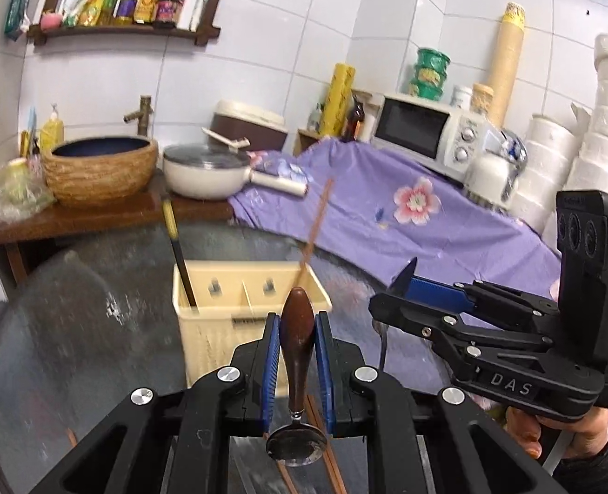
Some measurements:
Input: Is the woven basin at (100, 171) nearer the camera than the purple flowered cloth at (393, 213) is?
Output: yes
Input: Depth estimate for the cream perforated utensil holder at (216, 334), please.
Output: about 0.233 metres
Input: Checking: how far is the woven basin at (100, 171) from the cream perforated utensil holder at (216, 334)?
Output: about 0.597 metres
